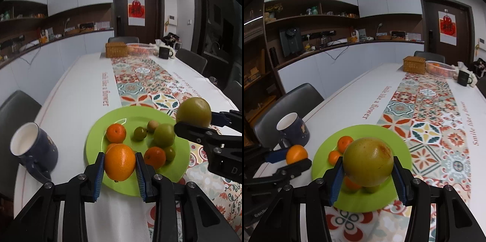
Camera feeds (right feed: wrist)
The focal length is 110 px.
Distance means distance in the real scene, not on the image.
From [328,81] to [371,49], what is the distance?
3.538 feet

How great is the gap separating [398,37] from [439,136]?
1876 millimetres

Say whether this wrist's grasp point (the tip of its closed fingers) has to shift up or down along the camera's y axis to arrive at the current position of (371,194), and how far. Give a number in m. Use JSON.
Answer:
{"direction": "down", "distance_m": 0.087}

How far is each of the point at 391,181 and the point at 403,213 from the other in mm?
68

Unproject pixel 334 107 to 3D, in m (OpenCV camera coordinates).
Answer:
(-0.124, -0.053, 0.451)

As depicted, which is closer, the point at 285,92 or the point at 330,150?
the point at 330,150

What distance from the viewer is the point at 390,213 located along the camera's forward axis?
0.15 m

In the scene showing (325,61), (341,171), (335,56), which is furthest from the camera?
(335,56)

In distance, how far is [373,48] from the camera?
1.66 meters

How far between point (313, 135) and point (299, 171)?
9.15 inches

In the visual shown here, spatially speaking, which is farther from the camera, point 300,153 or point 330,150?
point 330,150

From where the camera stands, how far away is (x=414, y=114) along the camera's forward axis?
35.6 cm

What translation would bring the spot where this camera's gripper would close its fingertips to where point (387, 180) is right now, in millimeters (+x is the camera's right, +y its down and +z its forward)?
(39, 69, 70)

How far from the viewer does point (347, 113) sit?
405mm

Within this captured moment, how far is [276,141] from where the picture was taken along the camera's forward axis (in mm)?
347

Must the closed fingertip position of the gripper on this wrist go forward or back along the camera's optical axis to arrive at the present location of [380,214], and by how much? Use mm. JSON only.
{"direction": "forward", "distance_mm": 26}

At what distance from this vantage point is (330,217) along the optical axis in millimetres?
153

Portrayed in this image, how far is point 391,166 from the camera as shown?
9.2 cm

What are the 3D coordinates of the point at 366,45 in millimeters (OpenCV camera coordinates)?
(14, -1193, 1535)

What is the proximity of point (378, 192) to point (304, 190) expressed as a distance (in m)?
0.15

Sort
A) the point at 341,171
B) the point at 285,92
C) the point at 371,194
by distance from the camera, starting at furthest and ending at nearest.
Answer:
the point at 285,92 > the point at 371,194 > the point at 341,171

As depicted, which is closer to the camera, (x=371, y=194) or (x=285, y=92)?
(x=371, y=194)

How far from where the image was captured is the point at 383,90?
52.1cm

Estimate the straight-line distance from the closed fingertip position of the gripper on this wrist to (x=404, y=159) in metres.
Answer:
0.12

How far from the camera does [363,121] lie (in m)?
0.36

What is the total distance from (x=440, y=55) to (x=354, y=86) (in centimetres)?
107.4

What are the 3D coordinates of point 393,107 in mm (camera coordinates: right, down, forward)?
(103, -50, 401)
